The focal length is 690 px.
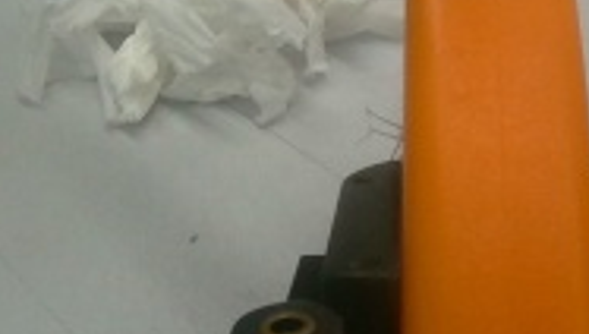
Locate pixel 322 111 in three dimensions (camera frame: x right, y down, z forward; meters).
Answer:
(0.011, -0.020, 0.256)

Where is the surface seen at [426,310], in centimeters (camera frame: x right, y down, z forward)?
(1.5, 1.6, 7.3)

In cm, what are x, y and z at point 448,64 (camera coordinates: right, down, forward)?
(1.9, -1.3, 8.3)

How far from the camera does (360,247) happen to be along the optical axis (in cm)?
8.3

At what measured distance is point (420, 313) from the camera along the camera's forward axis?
0.242ft

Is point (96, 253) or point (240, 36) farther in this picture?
point (240, 36)

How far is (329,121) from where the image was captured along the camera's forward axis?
252 mm

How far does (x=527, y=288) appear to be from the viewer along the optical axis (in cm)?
7.1

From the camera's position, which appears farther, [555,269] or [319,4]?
[319,4]

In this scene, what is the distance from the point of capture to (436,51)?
84mm

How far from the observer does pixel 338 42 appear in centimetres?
28.1

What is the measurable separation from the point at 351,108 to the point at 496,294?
187 mm

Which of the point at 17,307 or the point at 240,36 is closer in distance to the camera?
the point at 17,307

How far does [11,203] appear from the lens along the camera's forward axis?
25.4 centimetres

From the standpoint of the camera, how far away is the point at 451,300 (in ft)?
0.238

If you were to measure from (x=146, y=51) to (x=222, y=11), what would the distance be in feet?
0.106

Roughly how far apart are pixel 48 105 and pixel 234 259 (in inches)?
4.44

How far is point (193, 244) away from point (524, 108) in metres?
0.162

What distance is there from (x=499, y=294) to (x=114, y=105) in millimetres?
221

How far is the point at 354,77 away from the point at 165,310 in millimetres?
112

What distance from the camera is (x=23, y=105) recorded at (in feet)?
0.946

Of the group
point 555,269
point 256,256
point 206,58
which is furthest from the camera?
point 206,58

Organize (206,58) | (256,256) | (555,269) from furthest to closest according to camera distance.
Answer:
(206,58)
(256,256)
(555,269)
